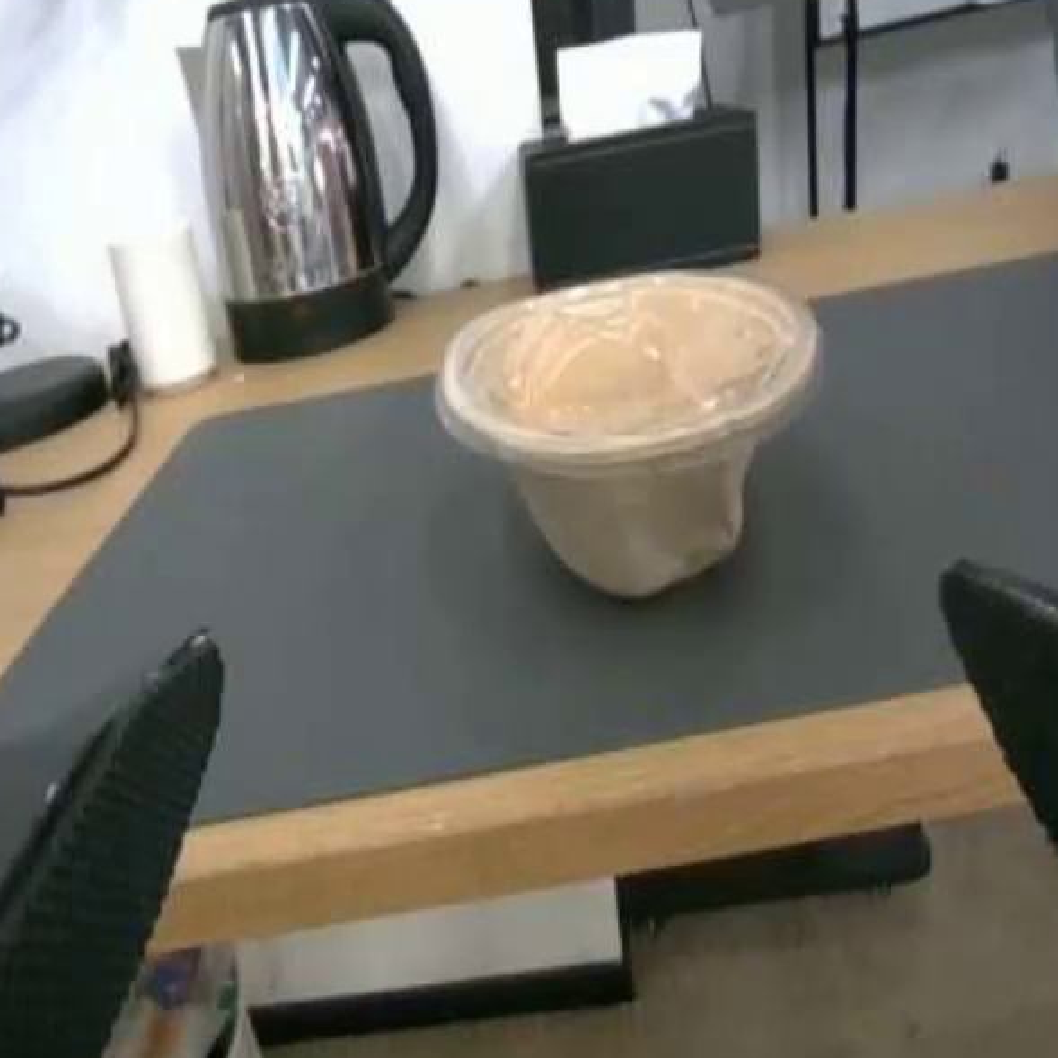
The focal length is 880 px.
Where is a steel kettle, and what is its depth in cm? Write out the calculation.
Location: (315, 254)
Edges: (205, 172), (436, 147)
Size in pixels = sqrt((436 - 205)^2 + (172 - 147)^2) = 232 px
Actual size: about 19.6 cm
Depth = focal length * actual size / size in pixels = 880 * 19.6 / 232 = 74.3 cm
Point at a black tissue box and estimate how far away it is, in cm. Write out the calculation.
Location: (656, 196)
Edges: (526, 211), (757, 179)
Size in pixels = sqrt((757 - 526)^2 + (211 - 179)^2) = 233 px
Actual size: about 19.7 cm
Depth = focal length * actual size / size in pixels = 880 * 19.7 / 233 = 74.4 cm
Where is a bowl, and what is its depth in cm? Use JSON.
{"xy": [590, 358], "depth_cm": 42.2}
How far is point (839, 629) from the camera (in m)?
0.298
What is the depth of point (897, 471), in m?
0.382
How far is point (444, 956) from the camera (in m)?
1.291
